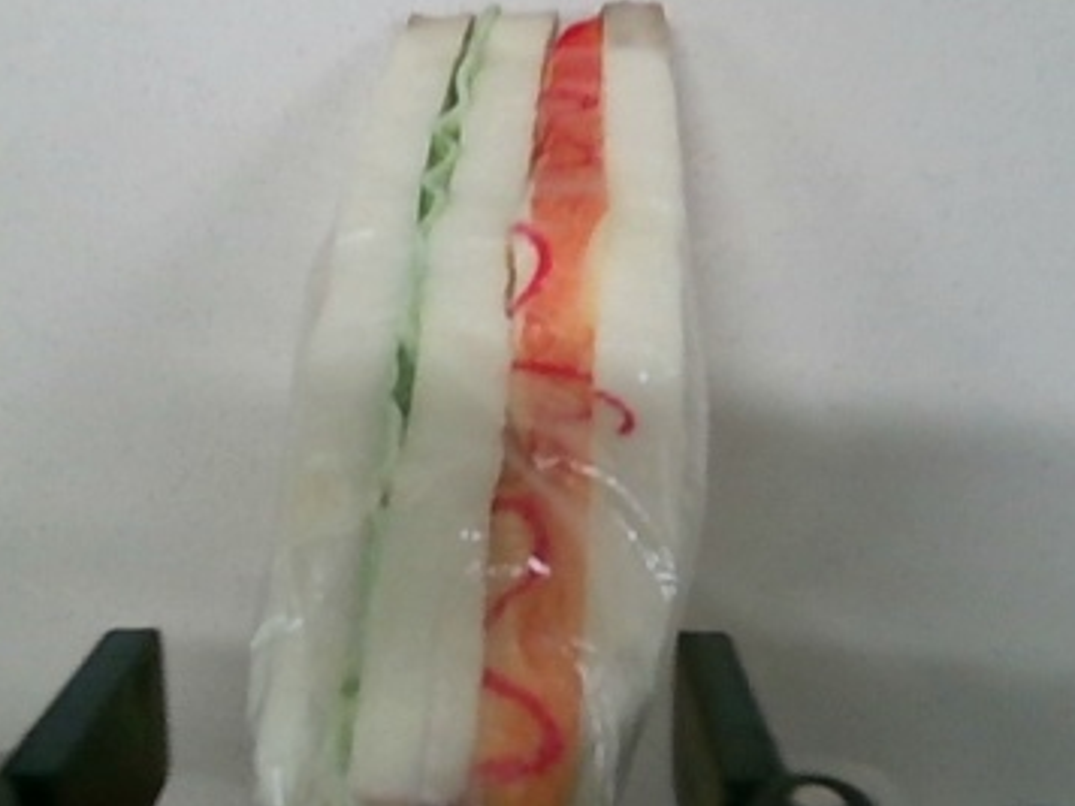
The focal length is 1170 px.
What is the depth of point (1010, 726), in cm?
21.9
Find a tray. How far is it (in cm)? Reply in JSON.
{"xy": [1052, 164], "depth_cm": 21.0}
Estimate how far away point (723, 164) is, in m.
0.212
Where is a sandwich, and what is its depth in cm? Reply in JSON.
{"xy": [490, 460], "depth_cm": 13.9}
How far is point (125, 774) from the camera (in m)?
0.139
